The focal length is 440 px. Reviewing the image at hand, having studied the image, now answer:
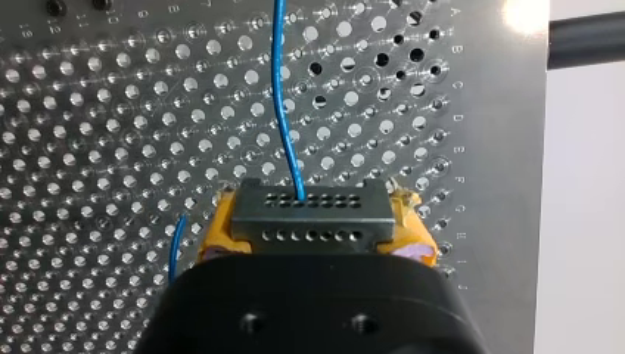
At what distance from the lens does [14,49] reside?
0.945ft

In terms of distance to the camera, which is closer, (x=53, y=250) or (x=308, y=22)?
(x=308, y=22)

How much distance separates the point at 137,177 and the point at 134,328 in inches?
5.10

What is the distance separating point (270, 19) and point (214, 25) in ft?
0.114

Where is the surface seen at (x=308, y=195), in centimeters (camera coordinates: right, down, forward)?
(-0.2, 0.2, 12.4)

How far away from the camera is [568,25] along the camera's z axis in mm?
280

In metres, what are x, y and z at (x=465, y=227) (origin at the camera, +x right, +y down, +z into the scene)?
(0.109, 0.028, 0.323)

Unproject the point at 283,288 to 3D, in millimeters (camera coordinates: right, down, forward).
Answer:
(-6, 18, 81)

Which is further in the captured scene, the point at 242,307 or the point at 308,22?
the point at 308,22

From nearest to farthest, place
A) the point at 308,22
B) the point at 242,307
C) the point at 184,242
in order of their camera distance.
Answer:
the point at 242,307 → the point at 308,22 → the point at 184,242

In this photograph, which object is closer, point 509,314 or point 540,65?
point 540,65

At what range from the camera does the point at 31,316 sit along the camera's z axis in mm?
366

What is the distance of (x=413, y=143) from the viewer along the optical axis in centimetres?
30.2

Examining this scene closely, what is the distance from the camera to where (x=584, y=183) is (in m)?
0.333

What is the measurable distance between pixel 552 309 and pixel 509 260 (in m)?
0.089

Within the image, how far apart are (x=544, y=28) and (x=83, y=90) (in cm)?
29.3

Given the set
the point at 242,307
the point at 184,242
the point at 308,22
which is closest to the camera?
the point at 242,307

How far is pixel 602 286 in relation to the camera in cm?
36.4

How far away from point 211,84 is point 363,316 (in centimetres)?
23.7

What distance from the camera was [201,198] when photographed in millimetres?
312

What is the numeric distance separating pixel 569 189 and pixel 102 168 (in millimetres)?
341

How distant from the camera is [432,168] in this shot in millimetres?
308

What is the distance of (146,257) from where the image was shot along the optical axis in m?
0.333
